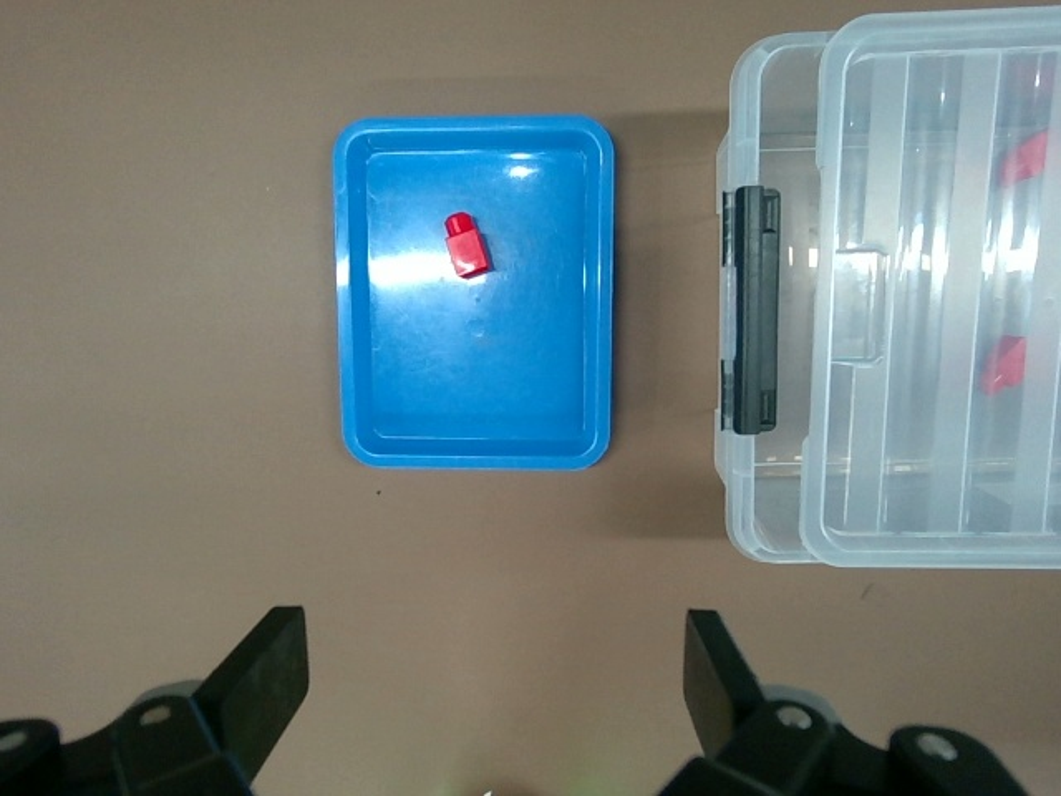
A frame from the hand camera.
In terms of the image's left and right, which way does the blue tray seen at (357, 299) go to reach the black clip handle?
Right

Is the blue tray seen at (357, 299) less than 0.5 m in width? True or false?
True

